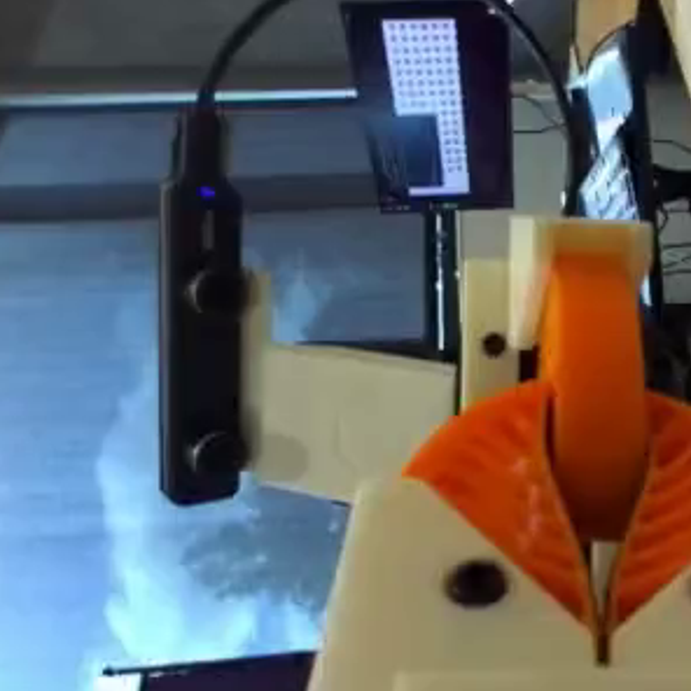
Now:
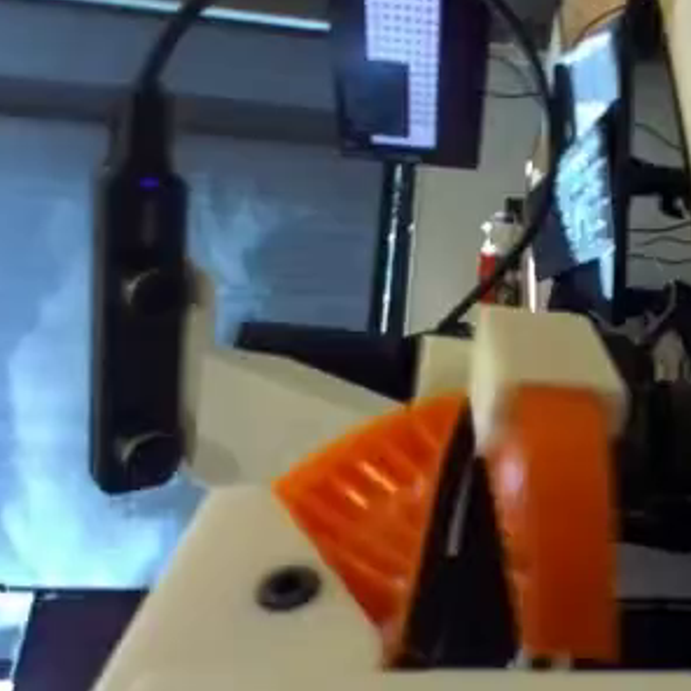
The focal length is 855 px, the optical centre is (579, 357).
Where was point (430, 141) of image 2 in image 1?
[465, 186]
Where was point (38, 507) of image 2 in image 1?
[135, 589]
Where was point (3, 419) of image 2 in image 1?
[93, 510]
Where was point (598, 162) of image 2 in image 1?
[622, 173]
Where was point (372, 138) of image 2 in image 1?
[409, 192]
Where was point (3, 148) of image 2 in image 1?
[68, 253]
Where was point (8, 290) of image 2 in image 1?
[86, 386]
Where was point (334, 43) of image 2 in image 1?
[364, 106]
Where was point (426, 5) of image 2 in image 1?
[445, 56]
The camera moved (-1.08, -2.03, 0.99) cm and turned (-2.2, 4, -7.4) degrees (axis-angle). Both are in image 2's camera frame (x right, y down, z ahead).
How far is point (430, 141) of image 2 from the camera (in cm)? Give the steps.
Match in image 1: (465, 186)
Lens distortion: small
Without the rotation = (465, 186) rotated by (2.2, -4, 7.4) degrees = (428, 132)
Parallax in y = 132 - 141 = -9 px, too small to triangulate
Estimated depth ≈ 209.7 cm
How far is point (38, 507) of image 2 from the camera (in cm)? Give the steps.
Match in image 1: (135, 589)
Lens distortion: small
Without the rotation = (135, 589) rotated by (2.2, -4, 7.4) degrees = (35, 498)
Parallax in y = 498 - 507 = -9 px, too small to triangulate
Estimated depth ≈ 224.8 cm
